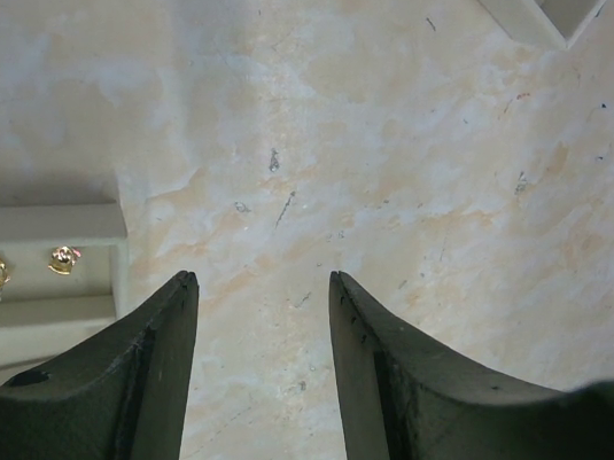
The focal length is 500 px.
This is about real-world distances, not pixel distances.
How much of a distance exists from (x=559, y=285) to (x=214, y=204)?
25.9 cm

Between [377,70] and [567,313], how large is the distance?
10.12 inches

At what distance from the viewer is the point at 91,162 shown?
0.609 feet

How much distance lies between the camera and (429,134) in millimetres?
248

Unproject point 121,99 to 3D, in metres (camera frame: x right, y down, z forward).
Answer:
(-0.070, -0.049, 0.179)

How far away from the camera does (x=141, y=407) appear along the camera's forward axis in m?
0.077

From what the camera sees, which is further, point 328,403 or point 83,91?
point 328,403

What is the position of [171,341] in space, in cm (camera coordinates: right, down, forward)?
(-2.8, 2.3, 10.1)

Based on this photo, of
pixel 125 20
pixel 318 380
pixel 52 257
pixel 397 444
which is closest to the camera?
pixel 397 444

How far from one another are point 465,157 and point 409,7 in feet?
0.284

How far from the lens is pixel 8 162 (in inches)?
6.79

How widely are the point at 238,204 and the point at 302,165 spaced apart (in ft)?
0.112

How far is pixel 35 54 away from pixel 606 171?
318mm

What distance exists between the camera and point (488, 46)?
0.781 ft

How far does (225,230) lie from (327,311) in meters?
0.083

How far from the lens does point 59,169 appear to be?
181 mm

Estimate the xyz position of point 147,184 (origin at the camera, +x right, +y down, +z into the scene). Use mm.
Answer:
(-66, -19, 199)

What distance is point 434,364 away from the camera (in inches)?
3.24

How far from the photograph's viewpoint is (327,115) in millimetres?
219

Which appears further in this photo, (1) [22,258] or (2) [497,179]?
(2) [497,179]

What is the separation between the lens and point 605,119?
0.295m

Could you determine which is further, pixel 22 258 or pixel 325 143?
pixel 325 143

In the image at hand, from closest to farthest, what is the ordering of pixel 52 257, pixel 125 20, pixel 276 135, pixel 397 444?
1. pixel 397 444
2. pixel 125 20
3. pixel 52 257
4. pixel 276 135
